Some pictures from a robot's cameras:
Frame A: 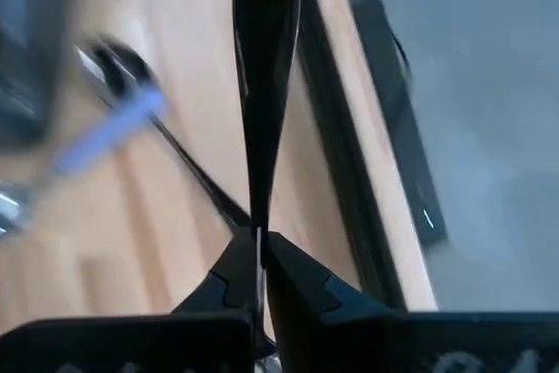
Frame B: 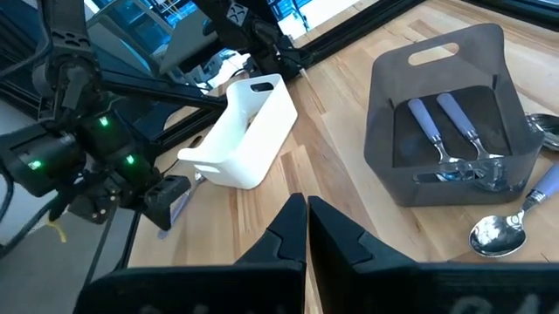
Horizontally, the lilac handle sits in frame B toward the right.
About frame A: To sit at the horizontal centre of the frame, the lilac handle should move right.
